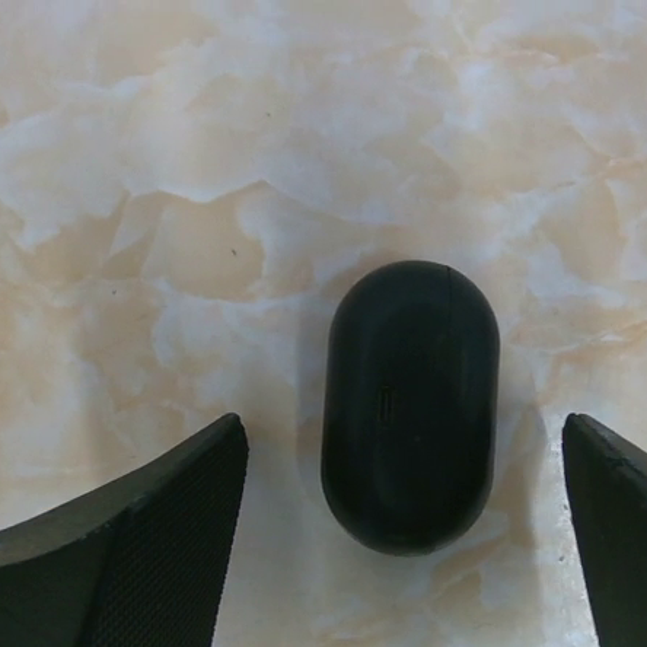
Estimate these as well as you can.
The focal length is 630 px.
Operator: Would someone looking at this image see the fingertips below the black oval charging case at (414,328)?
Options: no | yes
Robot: yes
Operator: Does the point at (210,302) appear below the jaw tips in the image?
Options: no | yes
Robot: no
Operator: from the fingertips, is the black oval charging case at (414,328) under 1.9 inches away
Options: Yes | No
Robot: Yes
